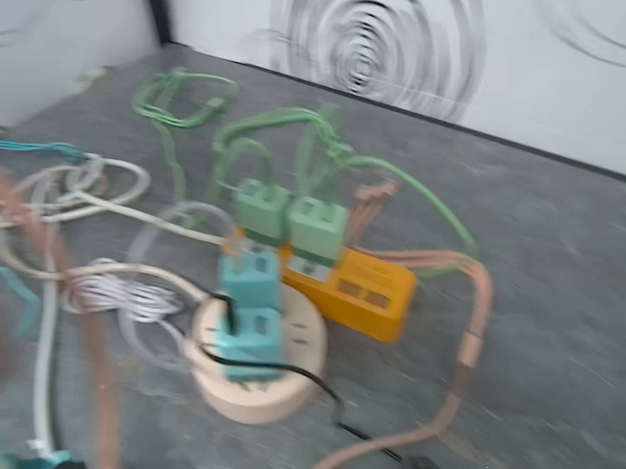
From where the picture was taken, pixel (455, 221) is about 423 millimetres away.
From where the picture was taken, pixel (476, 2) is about 499 millimetres away.
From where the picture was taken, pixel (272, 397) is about 268 millimetres away.
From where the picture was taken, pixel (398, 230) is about 414 millimetres away.
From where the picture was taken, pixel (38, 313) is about 341 millimetres away.
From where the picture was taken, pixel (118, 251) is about 395 millimetres away.
